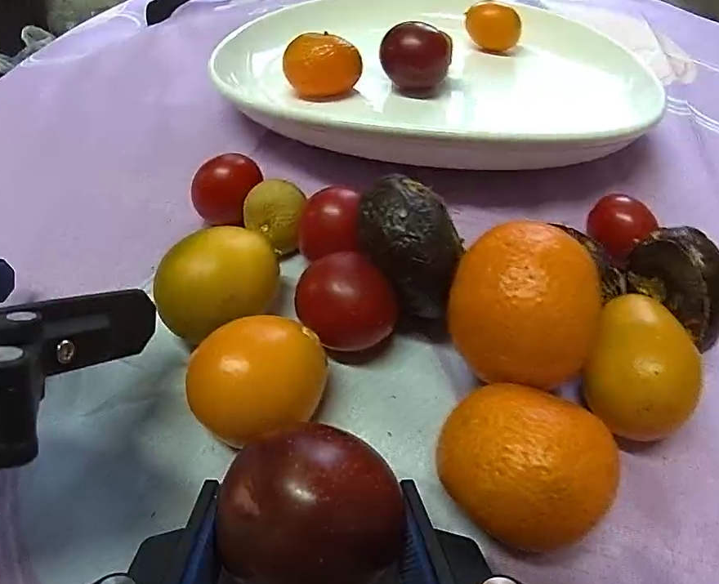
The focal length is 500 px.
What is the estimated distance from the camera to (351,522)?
88mm

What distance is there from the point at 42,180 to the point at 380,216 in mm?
229

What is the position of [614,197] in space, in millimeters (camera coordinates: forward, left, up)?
(174, -98, 39)

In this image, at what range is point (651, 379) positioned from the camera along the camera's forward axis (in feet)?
0.375

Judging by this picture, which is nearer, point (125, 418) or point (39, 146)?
point (125, 418)

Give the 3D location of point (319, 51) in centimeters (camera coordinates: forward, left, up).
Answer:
(24.6, 1.8, 12.8)

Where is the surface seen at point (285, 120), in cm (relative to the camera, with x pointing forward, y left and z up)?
(19.8, 2.9, 7.1)

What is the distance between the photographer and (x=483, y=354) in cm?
12.2

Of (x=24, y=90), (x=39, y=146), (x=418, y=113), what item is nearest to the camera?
(x=418, y=113)

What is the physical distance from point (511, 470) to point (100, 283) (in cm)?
17.2

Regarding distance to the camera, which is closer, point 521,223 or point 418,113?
point 521,223

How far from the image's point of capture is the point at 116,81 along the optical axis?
1.127ft

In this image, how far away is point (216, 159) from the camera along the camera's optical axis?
193 millimetres

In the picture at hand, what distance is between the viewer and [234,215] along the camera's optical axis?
0.192m

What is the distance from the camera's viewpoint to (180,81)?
322 millimetres

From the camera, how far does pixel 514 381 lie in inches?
4.70

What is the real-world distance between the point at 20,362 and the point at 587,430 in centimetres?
11.0

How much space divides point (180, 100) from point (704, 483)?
1.109ft

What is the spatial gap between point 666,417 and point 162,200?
8.67 inches

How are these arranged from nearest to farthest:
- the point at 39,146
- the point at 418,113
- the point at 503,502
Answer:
1. the point at 503,502
2. the point at 418,113
3. the point at 39,146

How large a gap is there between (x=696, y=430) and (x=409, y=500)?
103 millimetres

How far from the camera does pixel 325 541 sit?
0.279 ft
